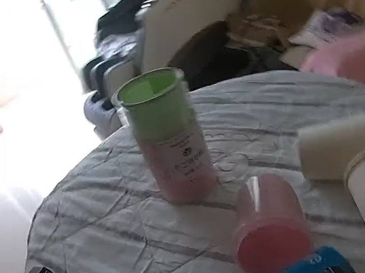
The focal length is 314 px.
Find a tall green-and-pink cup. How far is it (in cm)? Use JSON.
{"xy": [165, 138], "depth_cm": 28.4}
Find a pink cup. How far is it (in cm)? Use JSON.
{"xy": [270, 230], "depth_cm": 22.1}
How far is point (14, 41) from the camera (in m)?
2.572
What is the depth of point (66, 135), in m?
2.183
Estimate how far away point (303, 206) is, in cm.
28.7
